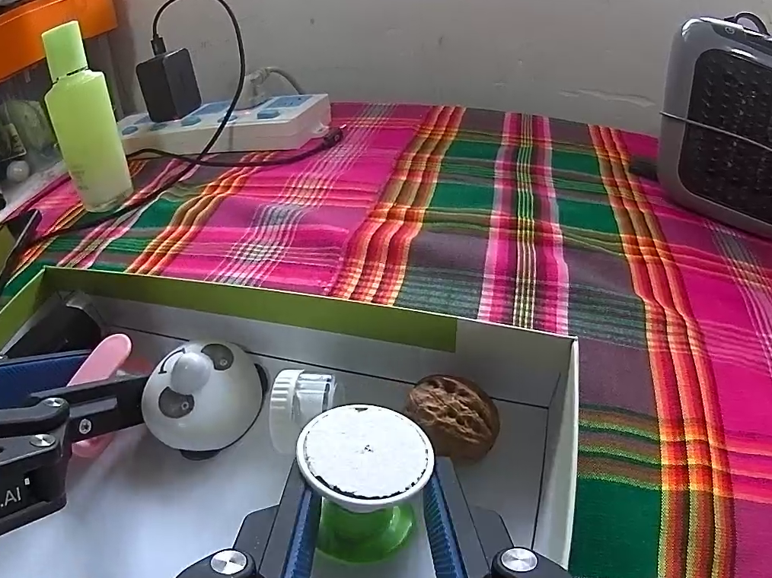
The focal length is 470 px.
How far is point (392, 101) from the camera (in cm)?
47.2
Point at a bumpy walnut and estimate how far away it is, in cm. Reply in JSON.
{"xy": [453, 409], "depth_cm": 13.1}
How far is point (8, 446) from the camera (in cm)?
8.8
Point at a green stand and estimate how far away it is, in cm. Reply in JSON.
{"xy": [347, 536], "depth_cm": 12.0}
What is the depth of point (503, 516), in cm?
13.0
